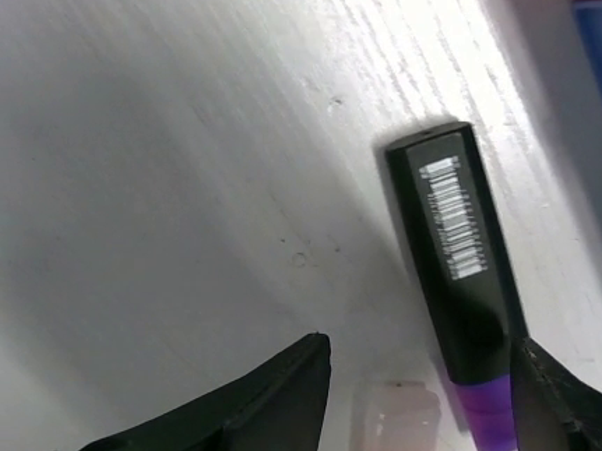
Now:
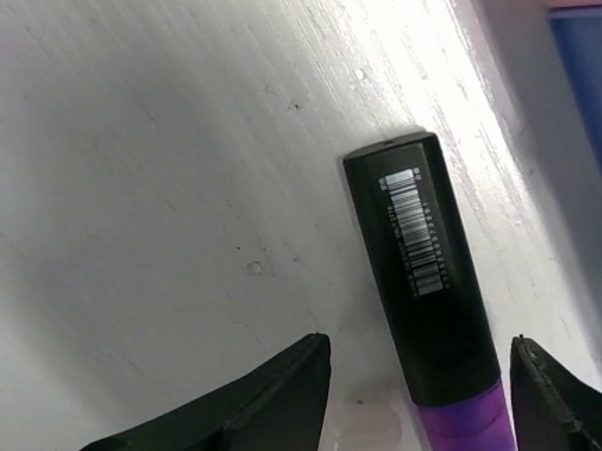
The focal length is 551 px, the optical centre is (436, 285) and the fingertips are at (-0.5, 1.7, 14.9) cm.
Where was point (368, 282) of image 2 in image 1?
[408, 268]
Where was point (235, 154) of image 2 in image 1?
[280, 149]
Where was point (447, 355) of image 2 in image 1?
[482, 335]
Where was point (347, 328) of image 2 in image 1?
[387, 313]
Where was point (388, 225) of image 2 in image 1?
[429, 212]
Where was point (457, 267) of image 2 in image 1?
[493, 249]
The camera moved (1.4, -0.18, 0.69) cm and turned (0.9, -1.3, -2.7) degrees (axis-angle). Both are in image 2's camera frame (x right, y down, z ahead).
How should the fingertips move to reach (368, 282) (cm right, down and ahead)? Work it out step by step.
Same point in image 1: (408, 268)
Lens distortion: small
Corrected for the turn = (408, 268) rotated by (-0.9, 1.3, 2.7) degrees = (421, 276)
Disparity in x = 421 − 368 = 53 px
Pixels from centre = 421 − 436 = -15 px
Depth = (focal length × move right − pixels from centre × move ahead) ÷ disparity = (551 × 1.4 − (-15) × 0.69) ÷ 53 = (771.4 − (-10.35)) ÷ 53 = 781.75 ÷ 53 = 14.8 cm
Right of the camera = (x − centre x) × depth ÷ focal length = (368 − 436) × 14.8 ÷ 551 = -1.8 cm
Down from the camera = (y − centre y) × depth ÷ focal length = (282 − 285) × 14.8 ÷ 551 = -0.1 cm
Offset = (right, down, depth) − fingertips = (-1.8, -0.1, 14.8) − (-0.5, 1.7, 14.9) = (-1.3, -1.8, -0.1) cm
Between the fingers? maybe
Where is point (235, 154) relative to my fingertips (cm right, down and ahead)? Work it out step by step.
Same point in image 1: (280, 149)
Lens distortion: small
Corrected for the turn = (280, 149) rotated by (-0.9, 1.3, 2.7) degrees = (300, 152)
Disparity in x = 300 − 235 = 65 px
Pixels from centre = 300 − 436 = -136 px
Depth = (focal length × move right − pixels from centre × move ahead) ÷ disparity = (551 × 1.4 − (-136) × 0.69) ÷ 65 = (771.4 − (-93.84)) ÷ 65 = 865.24 ÷ 65 = 13.3 cm
Right of the camera = (x − centre x) × depth ÷ focal length = (235 − 436) × 13.3 ÷ 551 = -4.9 cm
Down from the camera = (y − centre y) × depth ÷ focal length = (154 − 285) × 13.3 ÷ 551 = -3.2 cm
Offset = (right, down, depth) − fingertips = (-4.9, -3.2, 13.3) − (-0.5, 1.7, 14.9) = (-4.4, -4.9, -1.6) cm
Between the fingers? no
